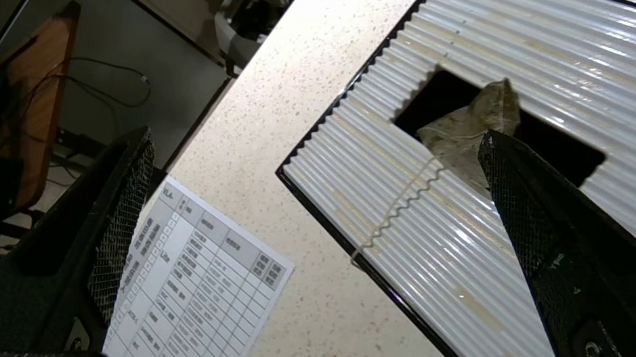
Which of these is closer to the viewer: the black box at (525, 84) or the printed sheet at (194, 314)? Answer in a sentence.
The nearer to the camera, of the black box at (525, 84) and the printed sheet at (194, 314), is the black box.
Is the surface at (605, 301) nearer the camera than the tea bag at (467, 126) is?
Yes.
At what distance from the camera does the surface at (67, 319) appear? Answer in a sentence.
The distance from the camera to the surface at (67, 319) is 0.072 m.
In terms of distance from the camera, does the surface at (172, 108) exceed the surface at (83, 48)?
Yes.
